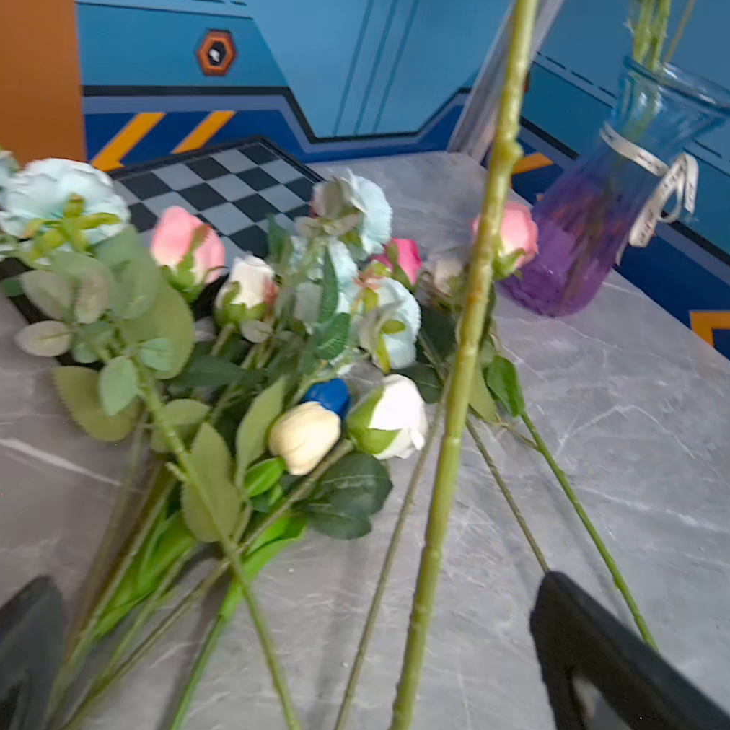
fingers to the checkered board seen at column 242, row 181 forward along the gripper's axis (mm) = 429
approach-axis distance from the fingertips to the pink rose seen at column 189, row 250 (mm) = 249
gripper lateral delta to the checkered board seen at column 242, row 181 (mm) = 60 to the left
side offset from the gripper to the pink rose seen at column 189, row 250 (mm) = 76 to the left
